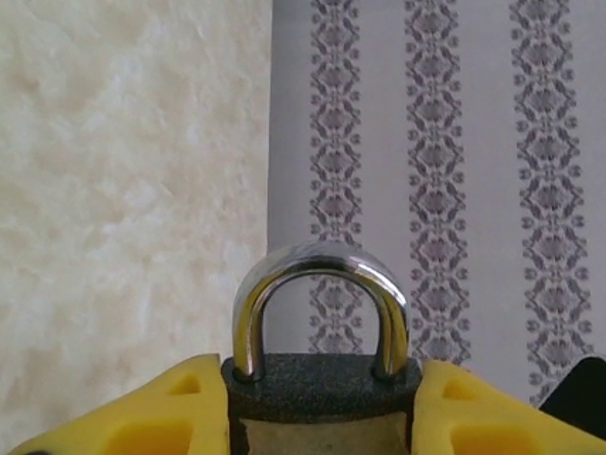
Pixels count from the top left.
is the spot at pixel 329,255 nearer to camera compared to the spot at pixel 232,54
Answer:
Yep.
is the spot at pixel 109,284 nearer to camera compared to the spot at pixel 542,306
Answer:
Yep.
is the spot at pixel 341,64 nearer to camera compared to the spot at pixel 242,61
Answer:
Nope.
